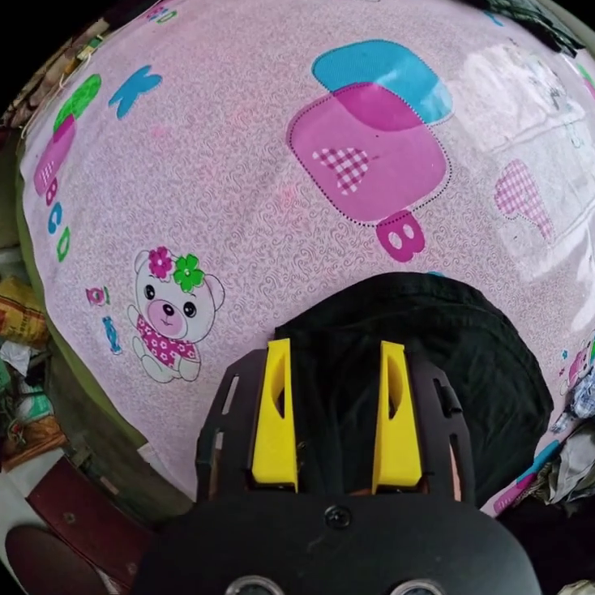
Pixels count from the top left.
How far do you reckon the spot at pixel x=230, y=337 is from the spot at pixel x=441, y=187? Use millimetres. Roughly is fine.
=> Roughly 278 mm.
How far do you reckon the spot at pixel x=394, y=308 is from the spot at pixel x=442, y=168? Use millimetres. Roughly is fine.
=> Roughly 167 mm.
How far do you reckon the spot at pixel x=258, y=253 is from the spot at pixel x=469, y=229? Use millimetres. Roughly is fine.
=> Roughly 228 mm.
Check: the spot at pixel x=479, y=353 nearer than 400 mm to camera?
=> Yes.
